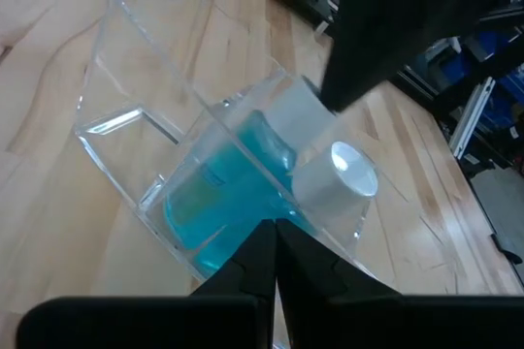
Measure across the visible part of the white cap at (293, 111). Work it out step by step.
Real size ≈ 2.1 cm
Endpoints: (279, 95), (316, 136)
Size in the image = sqrt((316 - 279)^2 + (136 - 95)^2) = 55 px
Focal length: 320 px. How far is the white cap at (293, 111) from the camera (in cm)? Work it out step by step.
Distance = focal length * real size / size in the image = 320 * 2.1 / 55 = 12.2 cm
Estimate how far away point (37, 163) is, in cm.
14.4
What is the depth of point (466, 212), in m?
0.43
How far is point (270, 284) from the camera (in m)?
0.06
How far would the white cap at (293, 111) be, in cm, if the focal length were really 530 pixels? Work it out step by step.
Distance = focal length * real size / size in the image = 530 * 2.1 / 55 = 20.2 cm
